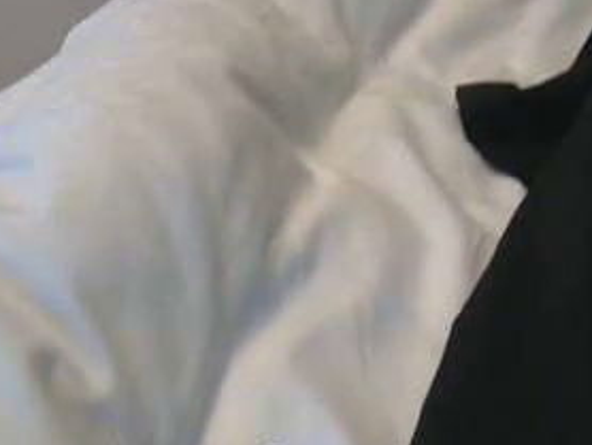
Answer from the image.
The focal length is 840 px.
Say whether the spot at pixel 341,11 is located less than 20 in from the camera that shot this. no
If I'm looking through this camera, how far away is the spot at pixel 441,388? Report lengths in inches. 13.0 in
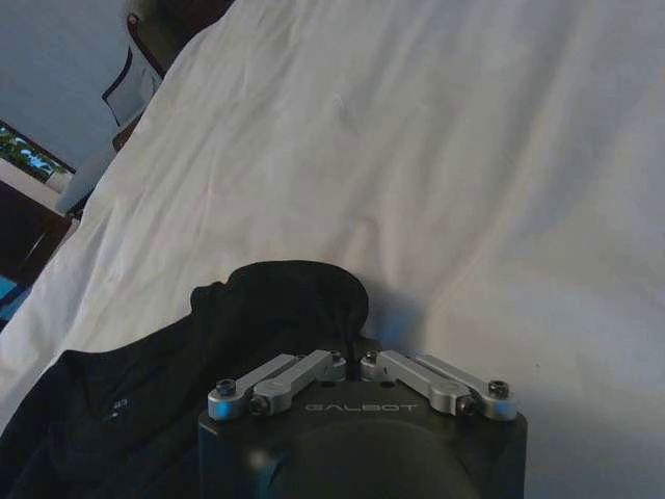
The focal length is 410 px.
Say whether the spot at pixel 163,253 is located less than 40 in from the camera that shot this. yes
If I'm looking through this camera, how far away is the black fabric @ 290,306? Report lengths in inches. 9.6 in
